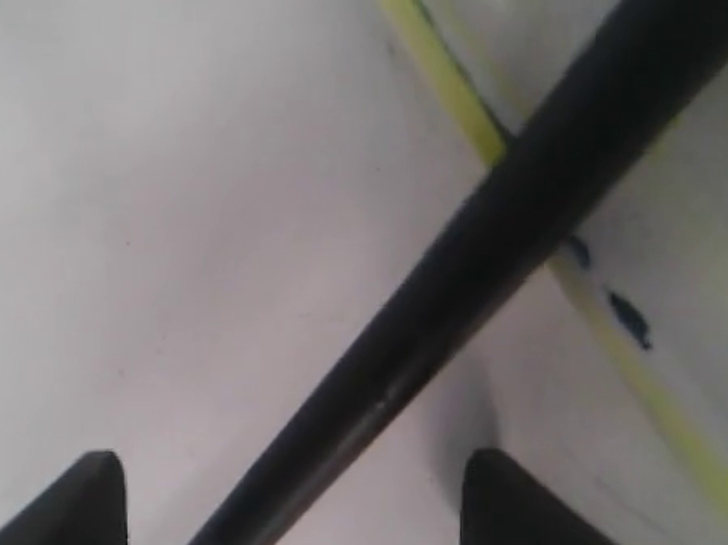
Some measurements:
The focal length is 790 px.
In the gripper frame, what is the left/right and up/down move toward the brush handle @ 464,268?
Right by 0.7 in; up by 1.7 in
